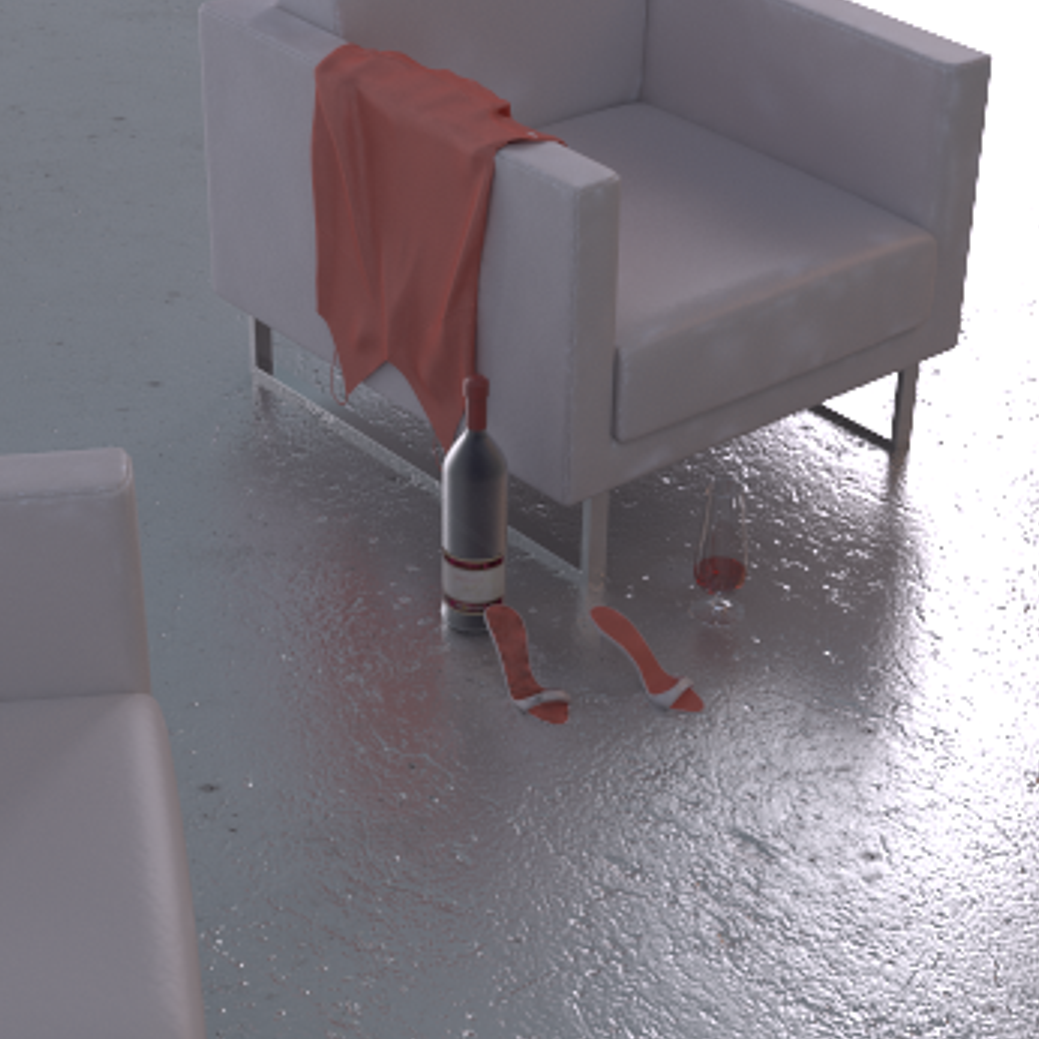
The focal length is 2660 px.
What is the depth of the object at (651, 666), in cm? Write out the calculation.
Edge pixels: (593, 605), (698, 713)
Physical span: about 23.6 cm
Span in the image = sqrt((698 - 593)^2 + (713 - 605)^2) = 151 px
Distance = focal length * physical span / span in the image = 2660 * 23.6 / 151 = 415.7 cm
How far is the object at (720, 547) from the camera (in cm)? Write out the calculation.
Edge pixels: (716, 475), (722, 620)
Physical span: about 23.3 cm
Span in the image = sqrt((722 - 716)^2 + (620 - 475)^2) = 145 px
Distance = focal length * physical span / span in the image = 2660 * 23.3 / 145 = 427.4 cm
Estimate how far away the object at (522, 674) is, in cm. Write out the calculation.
Edge pixels: (487, 605), (556, 724)
Physical span: about 21.4 cm
Span in the image = sqrt((556 - 487)^2 + (724 - 605)^2) = 138 px
Distance = focal length * physical span / span in the image = 2660 * 21.4 / 138 = 412.5 cm
